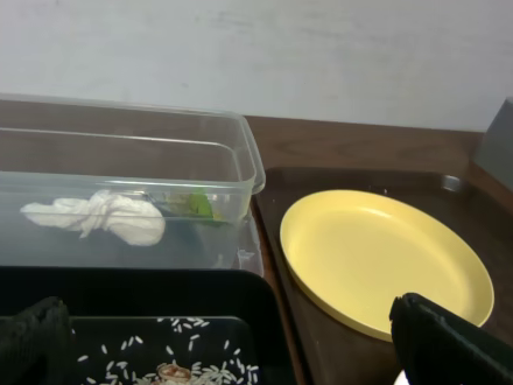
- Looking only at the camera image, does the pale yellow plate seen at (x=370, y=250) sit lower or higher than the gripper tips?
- Higher.
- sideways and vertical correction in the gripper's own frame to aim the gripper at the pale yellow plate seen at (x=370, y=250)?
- Right 14cm, then down 15cm.
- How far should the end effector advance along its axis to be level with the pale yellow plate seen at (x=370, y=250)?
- About 23cm.
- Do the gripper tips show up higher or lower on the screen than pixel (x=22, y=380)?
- Higher.
